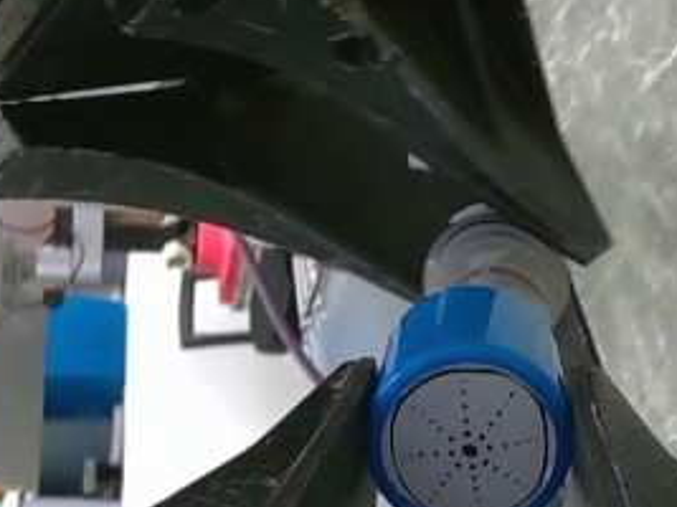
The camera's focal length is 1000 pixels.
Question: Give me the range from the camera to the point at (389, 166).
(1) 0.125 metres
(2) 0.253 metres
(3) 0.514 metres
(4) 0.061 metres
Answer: 2

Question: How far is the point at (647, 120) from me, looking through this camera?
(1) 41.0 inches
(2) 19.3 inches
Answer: 2

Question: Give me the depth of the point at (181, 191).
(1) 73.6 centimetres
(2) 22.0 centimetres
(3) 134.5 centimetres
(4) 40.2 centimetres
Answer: 2

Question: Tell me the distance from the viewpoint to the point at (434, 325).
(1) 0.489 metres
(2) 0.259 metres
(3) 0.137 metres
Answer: 3

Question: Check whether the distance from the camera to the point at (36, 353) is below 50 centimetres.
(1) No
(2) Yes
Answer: 1

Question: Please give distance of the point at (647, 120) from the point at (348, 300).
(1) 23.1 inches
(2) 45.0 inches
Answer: 1

